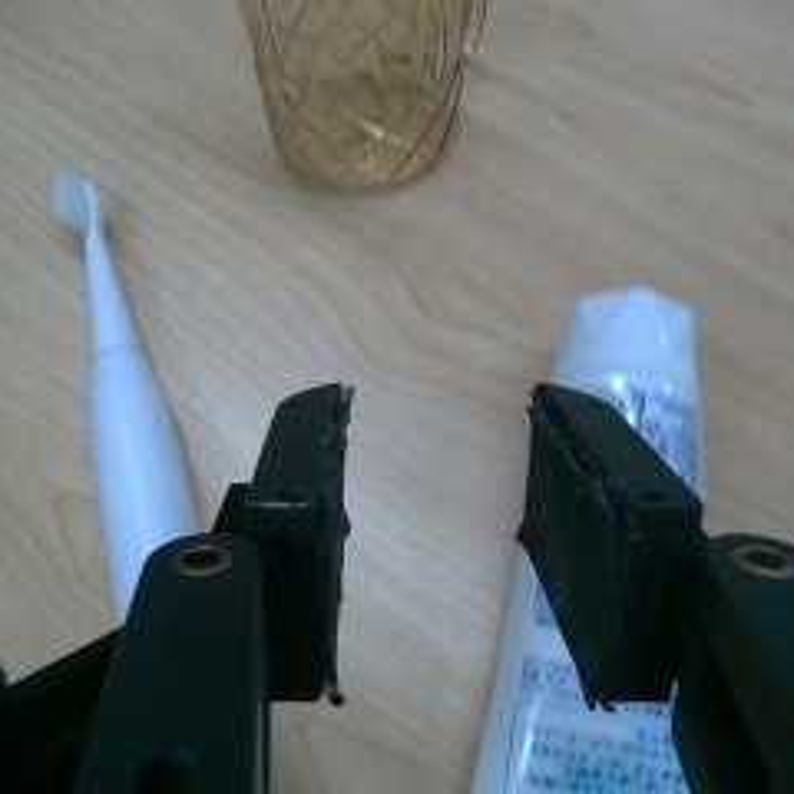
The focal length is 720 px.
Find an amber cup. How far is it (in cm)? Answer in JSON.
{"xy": [365, 84], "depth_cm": 22.8}
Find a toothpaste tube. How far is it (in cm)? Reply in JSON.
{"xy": [567, 736], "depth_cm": 15.6}
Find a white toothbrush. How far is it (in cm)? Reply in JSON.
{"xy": [127, 448], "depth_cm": 20.3}
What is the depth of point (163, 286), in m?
0.250
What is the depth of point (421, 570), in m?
0.197
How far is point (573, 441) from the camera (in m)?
0.089
